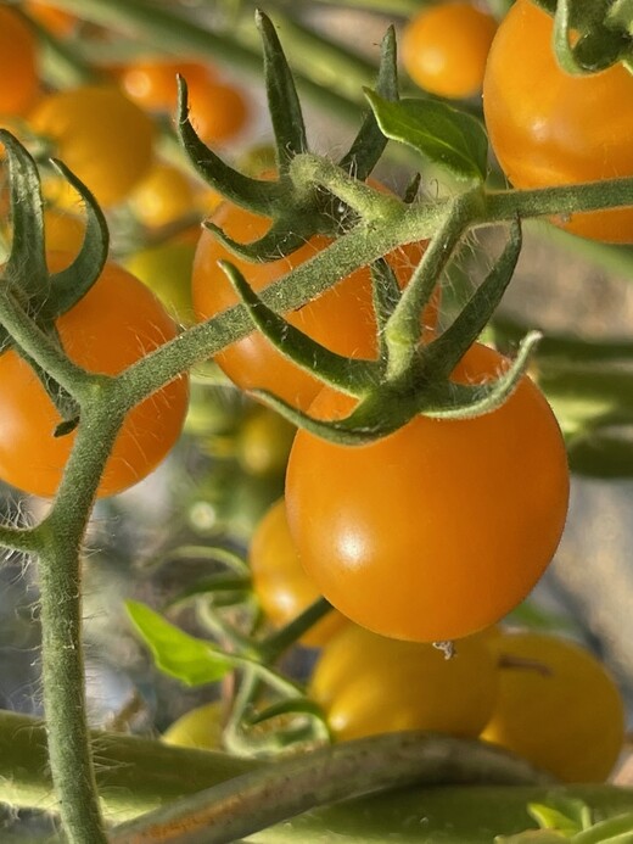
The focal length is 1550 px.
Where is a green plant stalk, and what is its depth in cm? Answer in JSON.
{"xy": [68, 630], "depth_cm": 13.3}
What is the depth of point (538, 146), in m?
0.145
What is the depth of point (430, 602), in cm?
14.1
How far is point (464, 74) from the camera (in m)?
0.266
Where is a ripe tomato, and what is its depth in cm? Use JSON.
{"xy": [432, 513], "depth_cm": 13.8}
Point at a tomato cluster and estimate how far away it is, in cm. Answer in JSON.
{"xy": [480, 696], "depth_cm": 19.3}
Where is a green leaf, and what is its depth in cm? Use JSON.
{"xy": [435, 133], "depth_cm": 13.5}
